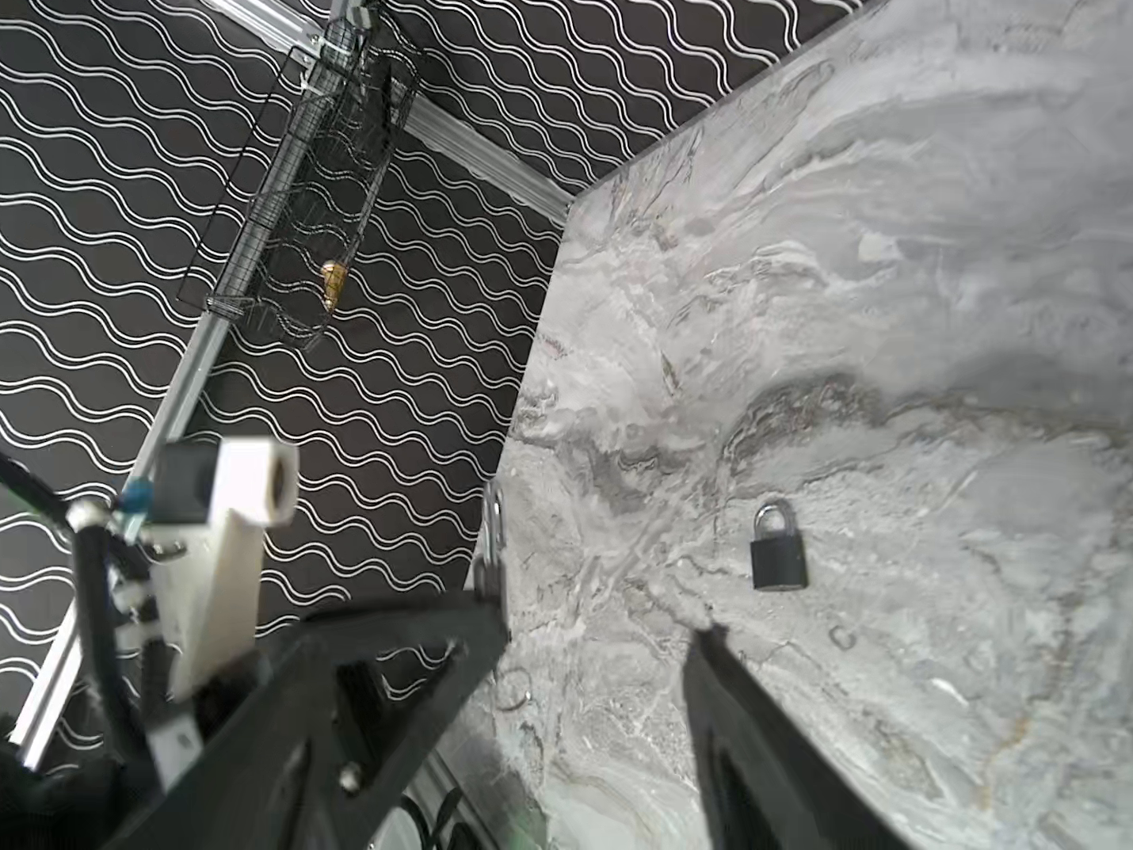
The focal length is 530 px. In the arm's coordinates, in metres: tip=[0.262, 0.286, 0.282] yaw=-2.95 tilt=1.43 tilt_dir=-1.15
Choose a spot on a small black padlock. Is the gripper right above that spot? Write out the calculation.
Small black padlock: at (780, 567)
Where the gripper would land: (1125, 826)
Error right in the picture ≈ -0.081 m
Error up in the picture ≈ 0.126 m
Picture right, in the arm's axes = (cos(yaw), sin(yaw)) = (cos(-2.95), sin(-2.95)) = (-0.982, -0.190)
Picture up, in the arm's axes = (-sin(yaw), cos(yaw)) = (0.190, -0.982)
Move = error right × picture right + error up × picture up = -0.081 × (-0.982, -0.190) + 0.126 × (0.190, -0.982) = (0.103, -0.108) m
New position = tip + move = (0.262, 0.286) + (0.103, -0.108) = (0.365, 0.178) m
Distance to move = √(0.103² + (-0.108)²) = 0.149 m
Lined up (within 0.02 m)? 0.149 ≥ 0.02, so no
